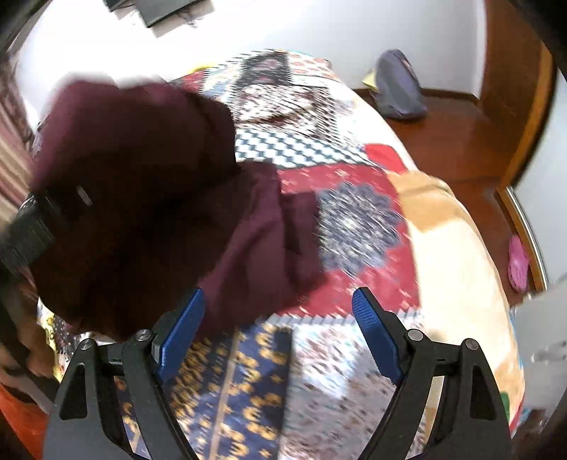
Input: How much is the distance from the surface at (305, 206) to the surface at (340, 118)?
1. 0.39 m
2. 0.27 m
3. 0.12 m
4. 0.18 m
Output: 2
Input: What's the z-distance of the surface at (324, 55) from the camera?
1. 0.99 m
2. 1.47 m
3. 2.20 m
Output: 1
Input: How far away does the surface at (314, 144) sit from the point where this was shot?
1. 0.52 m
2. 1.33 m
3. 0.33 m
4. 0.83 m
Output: 3
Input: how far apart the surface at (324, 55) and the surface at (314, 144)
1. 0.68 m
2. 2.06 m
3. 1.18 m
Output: 3
